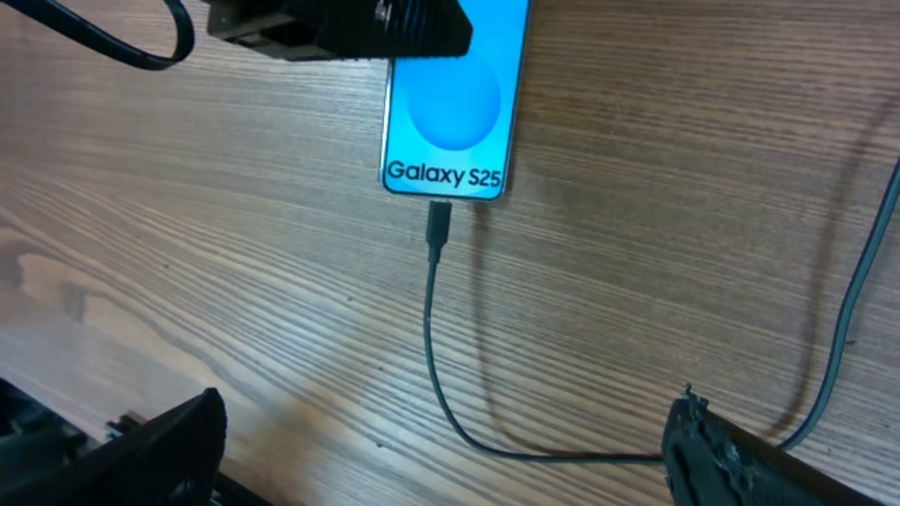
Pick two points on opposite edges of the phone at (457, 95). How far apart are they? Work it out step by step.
True span ≈ 7.4 cm
Edge pixels: (388, 87), (515, 103)
Span in pixels = √((515 - 388)² + (103 - 87)²) = 128 px
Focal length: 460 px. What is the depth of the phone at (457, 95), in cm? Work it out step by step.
Distance = focal length × true span / span in pixels = 460 × 7.4 / 128 = 26.6 cm
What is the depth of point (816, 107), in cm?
19.5
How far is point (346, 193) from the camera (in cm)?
30.7
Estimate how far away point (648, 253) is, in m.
0.233
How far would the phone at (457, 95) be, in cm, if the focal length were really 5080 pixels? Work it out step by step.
Distance = focal length × true span / span in pixels = 5080 × 7.4 / 128 = 293.7 cm
